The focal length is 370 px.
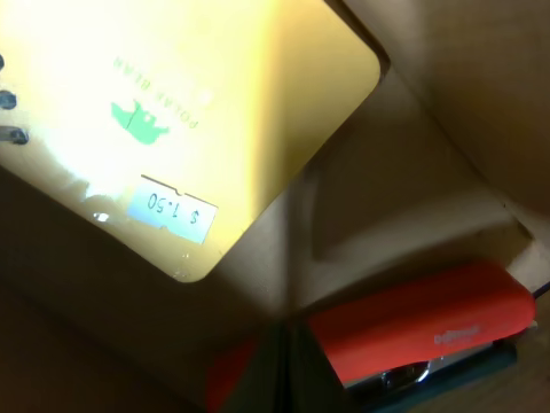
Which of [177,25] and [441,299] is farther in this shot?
[441,299]

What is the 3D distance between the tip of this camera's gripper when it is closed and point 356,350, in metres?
0.037

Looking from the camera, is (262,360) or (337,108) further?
(337,108)

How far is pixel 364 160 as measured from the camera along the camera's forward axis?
0.108 m

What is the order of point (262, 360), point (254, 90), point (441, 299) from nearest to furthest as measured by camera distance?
point (262, 360) → point (254, 90) → point (441, 299)

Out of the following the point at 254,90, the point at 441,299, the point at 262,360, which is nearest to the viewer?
the point at 262,360

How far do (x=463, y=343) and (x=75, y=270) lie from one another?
0.128 metres

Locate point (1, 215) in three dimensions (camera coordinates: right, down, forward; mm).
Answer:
(-83, 3, 114)

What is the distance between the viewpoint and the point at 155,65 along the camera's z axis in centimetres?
9.1

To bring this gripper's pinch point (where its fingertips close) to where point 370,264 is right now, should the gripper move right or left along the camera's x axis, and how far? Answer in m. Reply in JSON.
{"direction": "right", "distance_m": 0.029}

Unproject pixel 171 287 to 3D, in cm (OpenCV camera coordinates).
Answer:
(-3.5, 2.7, 12.5)

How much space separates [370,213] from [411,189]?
14 mm

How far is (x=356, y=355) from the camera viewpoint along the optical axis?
0.391ft

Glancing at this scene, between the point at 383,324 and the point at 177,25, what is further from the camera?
the point at 383,324

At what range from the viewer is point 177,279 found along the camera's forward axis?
4.43 inches

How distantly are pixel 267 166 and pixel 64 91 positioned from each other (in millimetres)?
53

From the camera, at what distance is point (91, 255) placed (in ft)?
0.393

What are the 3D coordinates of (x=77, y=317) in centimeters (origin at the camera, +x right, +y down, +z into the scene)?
(-6.8, 3.8, 12.9)

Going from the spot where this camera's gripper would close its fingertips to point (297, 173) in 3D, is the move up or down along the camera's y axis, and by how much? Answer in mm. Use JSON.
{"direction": "up", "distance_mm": 43}

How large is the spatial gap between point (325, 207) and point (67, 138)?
74 mm

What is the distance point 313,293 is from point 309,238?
0.070 feet

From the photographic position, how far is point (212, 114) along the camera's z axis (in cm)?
9.5

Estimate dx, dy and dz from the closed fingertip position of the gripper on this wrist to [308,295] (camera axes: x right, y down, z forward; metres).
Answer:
(0.009, -0.004, 0.032)

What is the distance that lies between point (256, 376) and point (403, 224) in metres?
0.072

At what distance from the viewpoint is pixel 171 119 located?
9.5cm

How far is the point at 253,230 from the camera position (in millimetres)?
117

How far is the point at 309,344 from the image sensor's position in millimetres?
76
